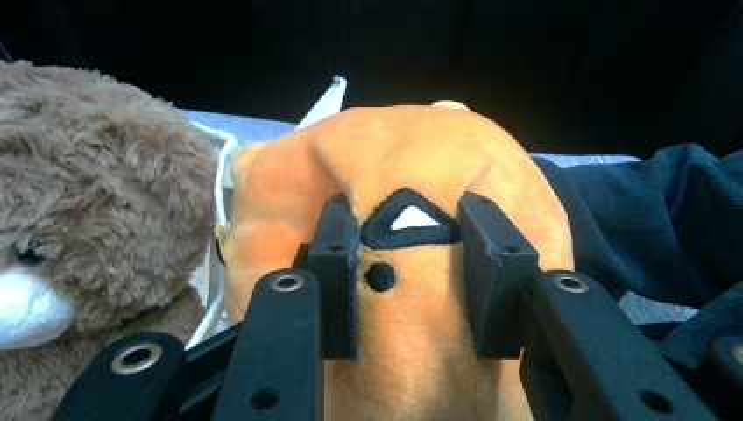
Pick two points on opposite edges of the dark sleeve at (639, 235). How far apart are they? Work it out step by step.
True size ≈ 13.2 cm
Opposite edges: (639, 162), (639, 293)
Apparent size = 293 − 162 = 131 px
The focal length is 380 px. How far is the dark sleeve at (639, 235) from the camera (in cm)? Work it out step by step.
Depth = focal length × true size / apparent size = 380 × 13.2 / 131 = 38.3 cm
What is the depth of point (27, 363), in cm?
18.1
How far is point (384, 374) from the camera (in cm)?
8.6
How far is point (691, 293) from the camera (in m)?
0.370
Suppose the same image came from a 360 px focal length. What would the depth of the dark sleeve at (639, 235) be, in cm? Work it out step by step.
Depth = focal length × true size / apparent size = 360 × 13.2 / 131 = 36.3 cm
